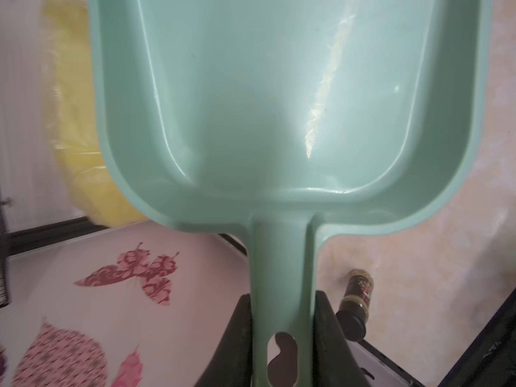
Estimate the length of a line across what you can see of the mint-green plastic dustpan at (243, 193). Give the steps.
True size ≈ 12.6 cm
Opposite edges: (124, 193), (453, 193)
Size in the image = 453 - 124 = 329 px
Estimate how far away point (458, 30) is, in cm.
8.4
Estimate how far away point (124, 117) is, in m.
0.093
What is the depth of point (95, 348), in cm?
33.2
